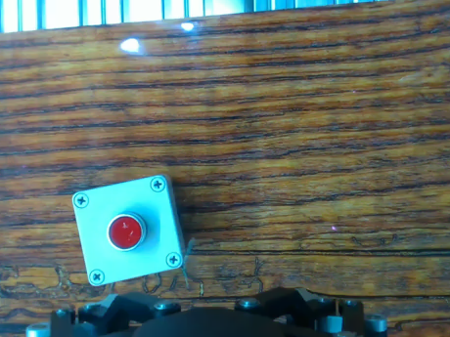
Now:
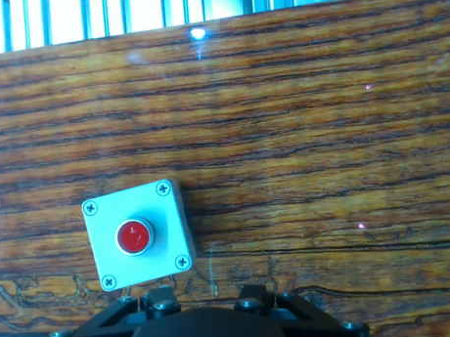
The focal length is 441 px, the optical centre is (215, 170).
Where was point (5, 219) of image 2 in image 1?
out of view
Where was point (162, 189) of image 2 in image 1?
[157, 184]
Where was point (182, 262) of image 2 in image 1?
[173, 259]
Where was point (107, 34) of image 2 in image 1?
[103, 22]
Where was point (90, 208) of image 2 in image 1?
[81, 200]
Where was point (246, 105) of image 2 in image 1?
[242, 104]
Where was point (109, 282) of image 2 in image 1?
[96, 277]
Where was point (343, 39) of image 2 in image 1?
[342, 44]
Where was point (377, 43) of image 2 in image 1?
[374, 51]
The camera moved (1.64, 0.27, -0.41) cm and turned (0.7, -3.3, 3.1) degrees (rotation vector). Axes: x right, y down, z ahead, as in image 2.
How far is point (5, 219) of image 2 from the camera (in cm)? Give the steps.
In image 1: out of view, so can't triangulate
Estimated depth: about 42.2 cm
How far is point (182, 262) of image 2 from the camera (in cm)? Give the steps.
In image 1: (173, 259)
Lens distortion: small
Without the rotation = (173, 259) rotated by (-0.7, 3.3, -3.1) degrees = (203, 266)
Shift in x = 203 - 182 = 21 px
Pixels from centre = 203 - 215 = -12 px
Depth = (focal length * move right - pixels from centre * move ahead) / shift = (441 * 1.64 - (-12) * (-0.41)) / 21 = (723.24 - 4.92) / 21 = 718.32 / 21 = 34.2 cm
